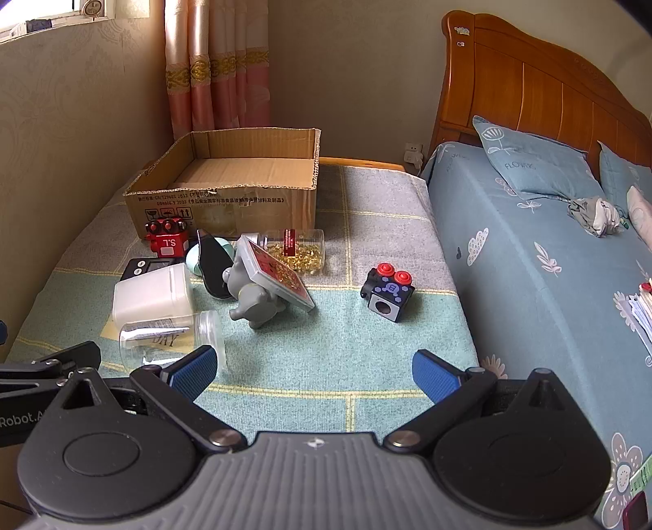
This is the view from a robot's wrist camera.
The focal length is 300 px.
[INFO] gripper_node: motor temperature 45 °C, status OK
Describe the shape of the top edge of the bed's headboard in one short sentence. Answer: The top edge of the headboard is curved like an arch.
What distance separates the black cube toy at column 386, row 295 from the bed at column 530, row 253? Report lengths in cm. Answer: 53.7 centimeters.
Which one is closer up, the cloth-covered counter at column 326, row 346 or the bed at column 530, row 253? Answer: The cloth-covered counter.
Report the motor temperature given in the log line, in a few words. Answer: 45 °C
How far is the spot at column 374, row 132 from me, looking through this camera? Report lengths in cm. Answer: 128.1 centimeters.
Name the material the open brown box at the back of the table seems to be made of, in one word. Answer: Cardboard
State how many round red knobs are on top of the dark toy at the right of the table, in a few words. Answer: Two red knobs
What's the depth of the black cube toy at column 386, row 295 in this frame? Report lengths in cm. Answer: 29.9 centimeters.
